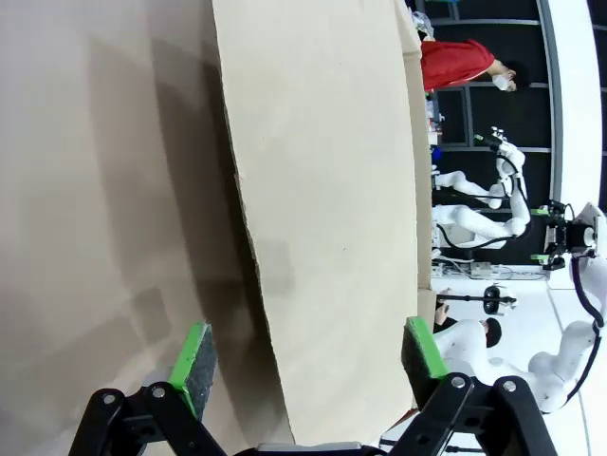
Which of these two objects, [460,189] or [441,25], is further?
[441,25]

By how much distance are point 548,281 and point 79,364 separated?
5504 millimetres

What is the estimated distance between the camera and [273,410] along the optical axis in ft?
0.797

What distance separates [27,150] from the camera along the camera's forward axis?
8.8 cm

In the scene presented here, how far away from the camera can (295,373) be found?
0.169 m

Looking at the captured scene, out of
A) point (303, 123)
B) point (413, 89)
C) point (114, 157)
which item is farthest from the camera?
point (413, 89)

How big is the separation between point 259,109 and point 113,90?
2.49 inches

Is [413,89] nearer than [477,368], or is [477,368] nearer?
[413,89]

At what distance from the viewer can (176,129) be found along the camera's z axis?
0.512 ft

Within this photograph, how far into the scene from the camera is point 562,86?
310.3 centimetres

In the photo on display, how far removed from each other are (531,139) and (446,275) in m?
2.425

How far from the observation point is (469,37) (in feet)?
11.836

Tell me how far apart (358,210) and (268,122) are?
0.232 feet

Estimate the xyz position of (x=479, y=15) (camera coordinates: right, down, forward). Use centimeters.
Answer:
(229.3, -281.5, 341.8)

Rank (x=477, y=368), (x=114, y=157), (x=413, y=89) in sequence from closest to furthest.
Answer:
(x=114, y=157), (x=413, y=89), (x=477, y=368)

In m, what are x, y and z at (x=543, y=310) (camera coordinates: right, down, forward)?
(3.135, 0.998, 3.631)

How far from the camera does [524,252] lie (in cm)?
441.8

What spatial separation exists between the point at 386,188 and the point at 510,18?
15.963 ft

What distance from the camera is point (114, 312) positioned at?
0.406 feet

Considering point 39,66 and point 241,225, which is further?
point 241,225

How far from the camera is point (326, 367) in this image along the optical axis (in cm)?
18.6

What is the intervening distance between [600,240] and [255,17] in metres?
0.782

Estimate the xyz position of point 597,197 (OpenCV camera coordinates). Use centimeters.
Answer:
(394.0, -48.2, 338.0)
